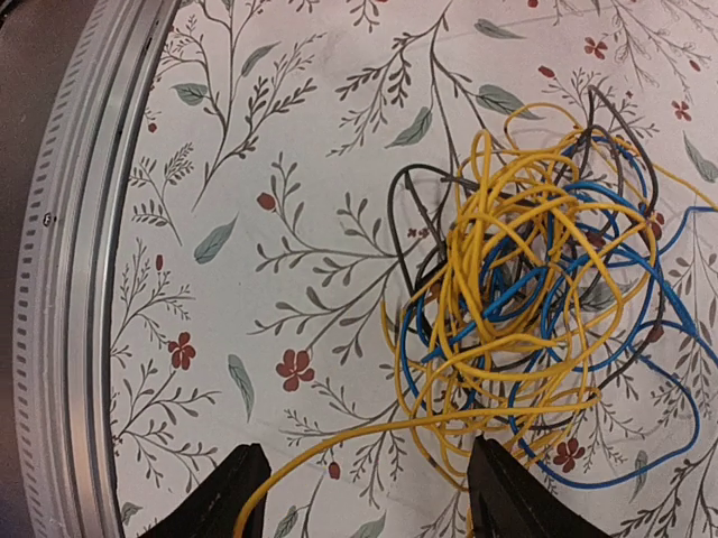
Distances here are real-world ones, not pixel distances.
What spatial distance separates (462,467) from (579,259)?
3.73 inches

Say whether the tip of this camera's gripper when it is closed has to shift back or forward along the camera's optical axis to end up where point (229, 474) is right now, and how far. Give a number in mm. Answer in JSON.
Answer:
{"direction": "back", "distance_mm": 17}

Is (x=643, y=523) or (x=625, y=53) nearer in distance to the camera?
(x=643, y=523)

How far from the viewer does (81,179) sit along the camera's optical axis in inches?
8.35

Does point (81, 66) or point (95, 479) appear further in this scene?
point (81, 66)

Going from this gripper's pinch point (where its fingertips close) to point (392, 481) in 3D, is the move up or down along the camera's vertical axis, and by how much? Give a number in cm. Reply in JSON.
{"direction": "down", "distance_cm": 3.8}

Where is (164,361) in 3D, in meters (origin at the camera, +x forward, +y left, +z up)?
(0.176, 0.102, -0.049)

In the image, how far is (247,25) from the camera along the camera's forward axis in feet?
0.65

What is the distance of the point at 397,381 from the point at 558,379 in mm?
64

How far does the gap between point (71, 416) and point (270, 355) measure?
166 millimetres

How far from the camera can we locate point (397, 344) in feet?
0.49

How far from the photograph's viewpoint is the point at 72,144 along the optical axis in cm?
22.1

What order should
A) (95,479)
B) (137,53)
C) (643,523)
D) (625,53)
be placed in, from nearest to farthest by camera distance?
(643,523), (625,53), (95,479), (137,53)

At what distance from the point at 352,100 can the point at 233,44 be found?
0.311 feet

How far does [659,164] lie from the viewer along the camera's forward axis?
0.440ft

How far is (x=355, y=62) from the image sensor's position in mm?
175

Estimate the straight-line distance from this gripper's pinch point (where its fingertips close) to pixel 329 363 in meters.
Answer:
0.07

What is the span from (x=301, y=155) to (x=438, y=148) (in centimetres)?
6.3

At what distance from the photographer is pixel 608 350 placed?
0.430 feet

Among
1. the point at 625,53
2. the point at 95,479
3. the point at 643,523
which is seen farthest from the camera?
the point at 95,479

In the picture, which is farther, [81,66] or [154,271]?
[81,66]

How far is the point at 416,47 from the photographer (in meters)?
0.17

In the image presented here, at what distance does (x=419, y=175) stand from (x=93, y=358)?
21.2 centimetres

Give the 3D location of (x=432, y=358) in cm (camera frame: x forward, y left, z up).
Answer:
(14.0, -2.7, -3.4)

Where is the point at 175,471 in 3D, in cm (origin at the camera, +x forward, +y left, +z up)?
(16.7, 9.8, -10.9)

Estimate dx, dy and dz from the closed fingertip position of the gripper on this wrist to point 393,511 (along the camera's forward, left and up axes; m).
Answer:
(0.048, -0.013, -0.053)

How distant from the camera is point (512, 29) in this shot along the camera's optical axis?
15.9cm
